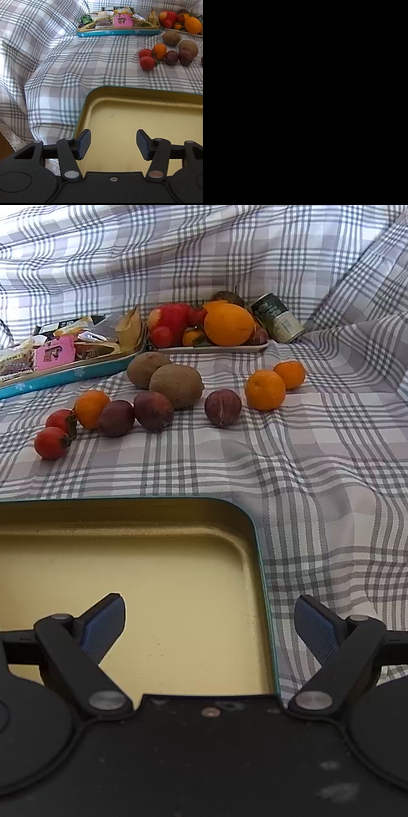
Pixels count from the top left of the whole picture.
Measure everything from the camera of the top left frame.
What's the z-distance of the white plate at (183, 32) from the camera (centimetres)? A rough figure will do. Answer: 42 cm
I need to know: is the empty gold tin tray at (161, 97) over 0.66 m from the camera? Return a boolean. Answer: false
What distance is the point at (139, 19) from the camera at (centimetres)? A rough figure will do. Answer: 44 cm
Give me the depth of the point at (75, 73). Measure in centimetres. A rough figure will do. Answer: 33 cm
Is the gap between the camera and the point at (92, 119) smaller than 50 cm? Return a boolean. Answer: true
